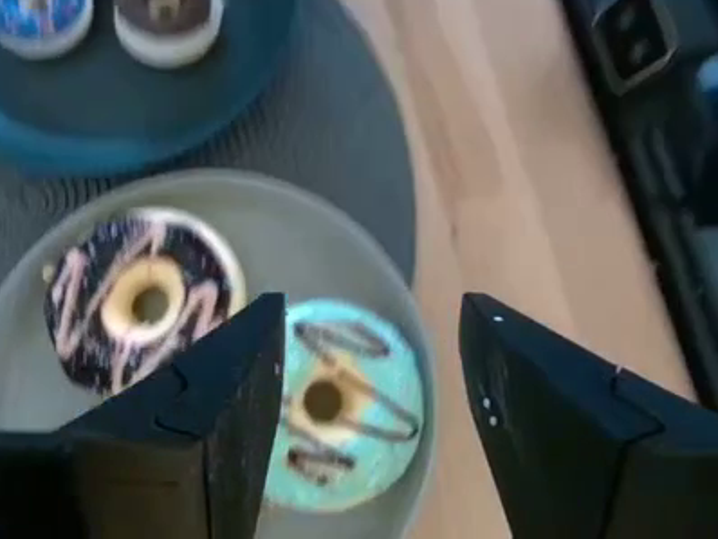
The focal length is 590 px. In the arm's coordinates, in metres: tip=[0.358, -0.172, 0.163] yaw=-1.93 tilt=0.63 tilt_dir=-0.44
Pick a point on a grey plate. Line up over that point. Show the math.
Grey plate: pixel (13, 366)
Going straight down, the gripper lands at: (332, 355)
Gap right in the picture ≈ -0.128 m
Gap up in the picture ≈ -0.005 m
Picture right, in the arm's axes = (cos(yaw), sin(yaw)) = (cos(-1.93), sin(-1.93)) = (-0.352, -0.936)
Picture up, in the arm's axes = (-sin(yaw), cos(yaw)) = (0.936, -0.352)
Move = gap right · picture right + gap up · picture up = -0.128 · (-0.352, -0.936) + (-0.005) · (0.936, -0.352) = (0.040, 0.122) m
New position = tip + move = (0.358, -0.172) + (0.040, 0.122) = (0.398, -0.050) m
Distance to move = √(0.040² + 0.122²) = 0.128 m
Lined up before the move (within 0.02 m)? 0.128 ≥ 0.02, so no
